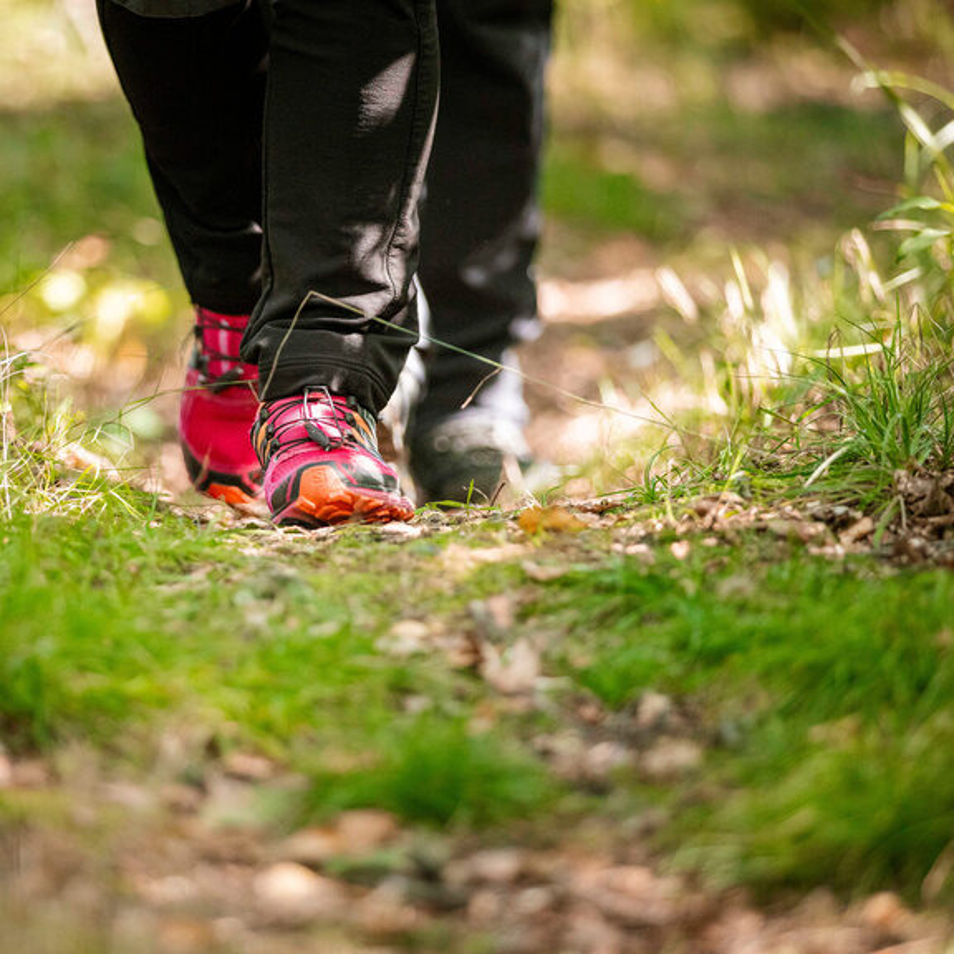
### Please estimate how far the pink hiking boot seen at (221, 411) lies from the surface at (620, 663).
[A] 81 cm
[B] 47 cm
B

### Which is the far one, the surface at (492, 70) or the surface at (618, 621)?
[A] the surface at (618, 621)
[B] the surface at (492, 70)
B

### As seen in the photo, which lies farther from the camera: the pink hiking boot seen at (221, 411) or the surface at (620, 663)?
[A] the surface at (620, 663)
[B] the pink hiking boot seen at (221, 411)
B

